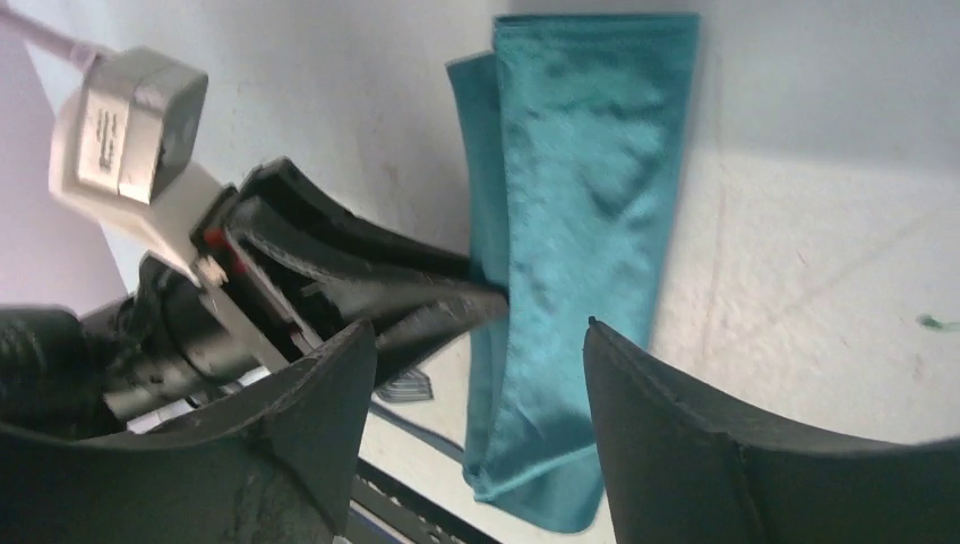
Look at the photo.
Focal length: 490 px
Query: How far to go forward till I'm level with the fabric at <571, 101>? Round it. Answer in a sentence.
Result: The remaining forward travel before the fingers are even with the fabric at <571, 101> is 8 centimetres.
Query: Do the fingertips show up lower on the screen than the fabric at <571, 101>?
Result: Yes.
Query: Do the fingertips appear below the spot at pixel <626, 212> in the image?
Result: Yes.
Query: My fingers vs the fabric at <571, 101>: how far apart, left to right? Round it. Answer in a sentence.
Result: Relative to the jaws, the side-to-side position of the fabric at <571, 101> is 3 centimetres to the right.
